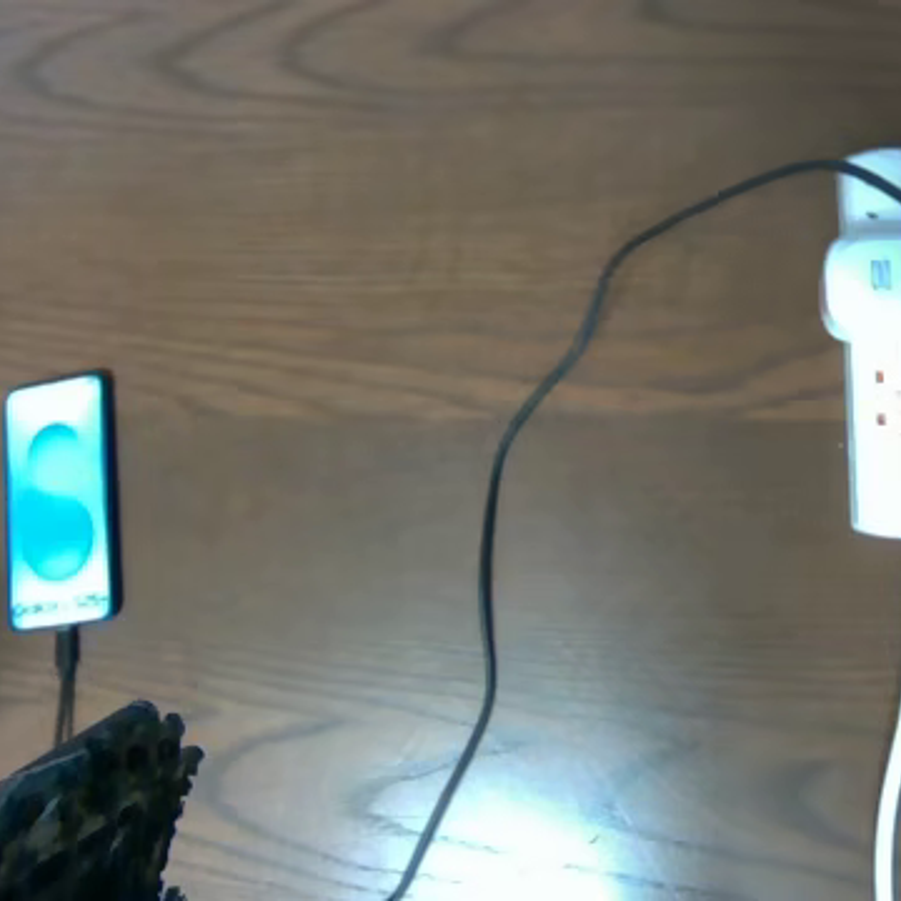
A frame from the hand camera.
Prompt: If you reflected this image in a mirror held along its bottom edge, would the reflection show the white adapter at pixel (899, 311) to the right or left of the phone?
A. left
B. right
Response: B.

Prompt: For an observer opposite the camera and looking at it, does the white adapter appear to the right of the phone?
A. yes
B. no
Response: B.

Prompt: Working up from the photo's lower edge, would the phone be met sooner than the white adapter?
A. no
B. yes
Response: B.

